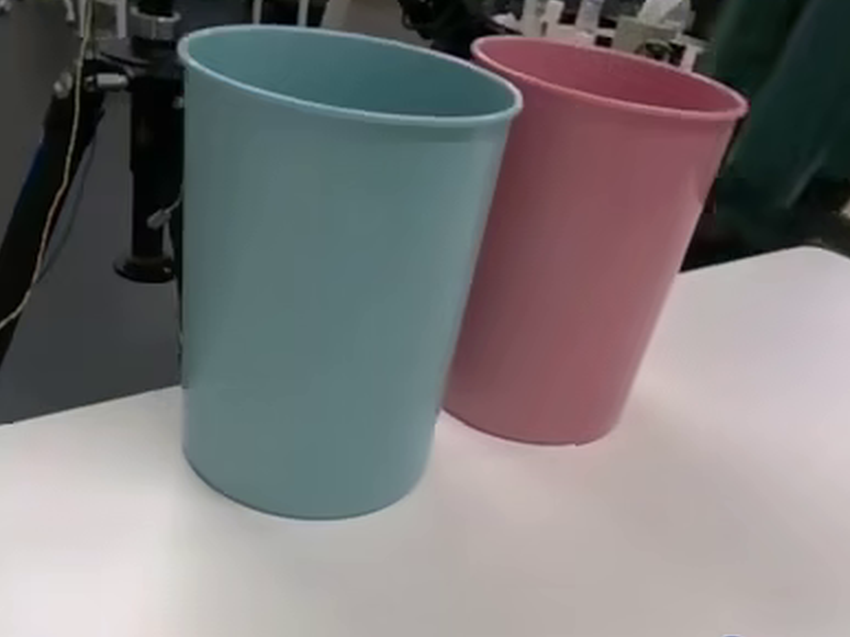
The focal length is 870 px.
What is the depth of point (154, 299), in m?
2.495
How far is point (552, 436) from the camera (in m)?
0.573
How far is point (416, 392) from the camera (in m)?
0.451
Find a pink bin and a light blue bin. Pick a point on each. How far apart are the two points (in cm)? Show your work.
Pink bin: at (598, 192), depth ≈ 46.9 cm
Light blue bin: at (332, 231), depth ≈ 37.8 cm
Gap across the image ≈ 14.4 cm
Depth gap = 46.9 - 37.8 = 9.1 cm
Total distance = √(gap across the image² + depth gap²) = √(14.4² + 9.1²) = 17.0 cm
